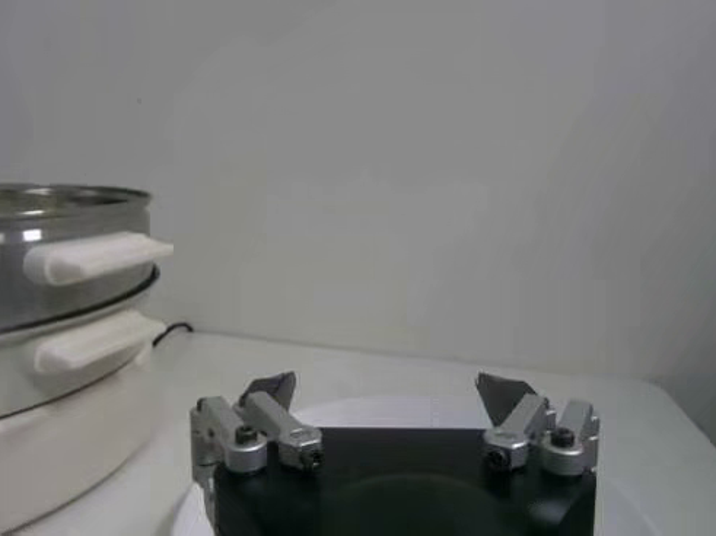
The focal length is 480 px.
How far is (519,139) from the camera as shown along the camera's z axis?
55.6 cm

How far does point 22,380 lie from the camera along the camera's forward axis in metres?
0.309

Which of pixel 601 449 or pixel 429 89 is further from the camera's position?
pixel 429 89

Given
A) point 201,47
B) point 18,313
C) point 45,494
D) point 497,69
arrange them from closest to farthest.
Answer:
point 18,313 < point 45,494 < point 497,69 < point 201,47

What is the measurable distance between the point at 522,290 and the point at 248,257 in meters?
0.369

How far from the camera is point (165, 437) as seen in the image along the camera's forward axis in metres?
0.445

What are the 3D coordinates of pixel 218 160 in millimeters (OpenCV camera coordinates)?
(-189, -144, 647)

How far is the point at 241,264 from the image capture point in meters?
0.671

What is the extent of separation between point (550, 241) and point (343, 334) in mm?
295

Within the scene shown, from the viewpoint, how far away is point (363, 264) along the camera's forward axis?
2.079 ft

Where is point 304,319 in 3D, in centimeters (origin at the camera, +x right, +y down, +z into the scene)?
(-7.5, 7.2, 67.0)

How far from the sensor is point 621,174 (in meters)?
0.540

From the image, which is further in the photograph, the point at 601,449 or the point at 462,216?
the point at 462,216

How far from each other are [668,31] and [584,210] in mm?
204

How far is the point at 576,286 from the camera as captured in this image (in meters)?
0.581

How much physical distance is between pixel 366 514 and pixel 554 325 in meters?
0.536

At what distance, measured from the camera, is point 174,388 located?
53.6 centimetres

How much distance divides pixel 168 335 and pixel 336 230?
11.48 inches

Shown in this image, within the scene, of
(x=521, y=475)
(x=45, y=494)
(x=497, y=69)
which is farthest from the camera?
(x=497, y=69)

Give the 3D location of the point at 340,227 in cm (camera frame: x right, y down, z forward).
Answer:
(-2.3, -5.2, 62.9)

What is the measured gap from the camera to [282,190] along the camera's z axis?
0.636 meters

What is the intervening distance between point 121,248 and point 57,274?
4.7 centimetres
